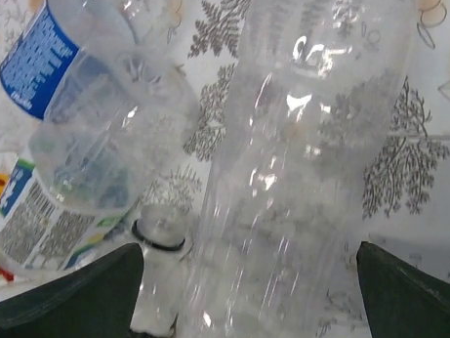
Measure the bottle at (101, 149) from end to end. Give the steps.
True span ≈ 16.6 cm
Endpoints: (32, 276), (154, 55)
Span in pixels = √((154 - 32)² + (276 - 55)²) = 252 px
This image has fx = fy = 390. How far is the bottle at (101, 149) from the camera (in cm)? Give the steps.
Depth = focal length × true span / span in pixels = 390 × 16.6 / 252 = 25.7 cm
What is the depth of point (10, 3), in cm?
38.5
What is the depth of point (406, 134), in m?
0.161
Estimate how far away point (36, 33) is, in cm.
22.8
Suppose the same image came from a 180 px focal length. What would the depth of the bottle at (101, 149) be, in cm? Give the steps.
Depth = focal length × true span / span in pixels = 180 × 16.6 / 252 = 11.9 cm
